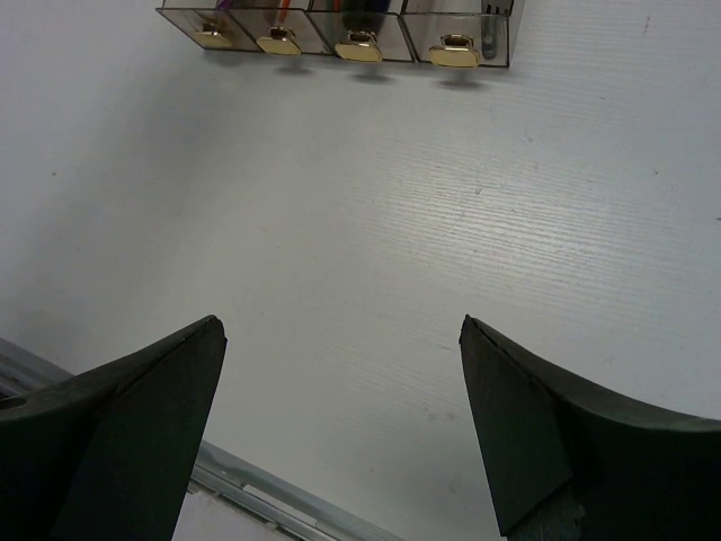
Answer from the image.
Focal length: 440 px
**Which sits closer to the camera, point <237, 159> or point <38, 369>, in this frame?**
point <237, 159>

**Give me the range from the camera to point <95, 49>.**
about 20 inches

**What is the true 3D distance from point <46, 250> to point <38, 369>?**
about 5 inches

**Who is nearer to the camera, point <267, 166> or point <196, 414>?**
point <196, 414>

